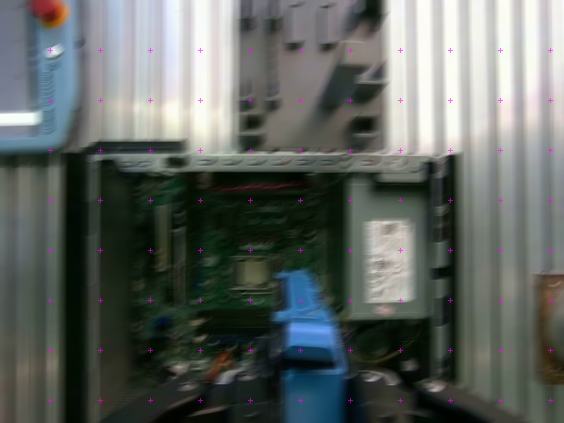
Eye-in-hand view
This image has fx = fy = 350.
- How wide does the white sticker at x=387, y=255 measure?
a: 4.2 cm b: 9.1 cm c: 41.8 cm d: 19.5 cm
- a: 4.2 cm
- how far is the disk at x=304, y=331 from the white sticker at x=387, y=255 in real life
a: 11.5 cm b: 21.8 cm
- b: 21.8 cm
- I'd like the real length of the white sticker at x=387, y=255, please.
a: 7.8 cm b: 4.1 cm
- a: 7.8 cm
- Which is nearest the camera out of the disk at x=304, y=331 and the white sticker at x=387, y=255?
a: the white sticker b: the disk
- b: the disk
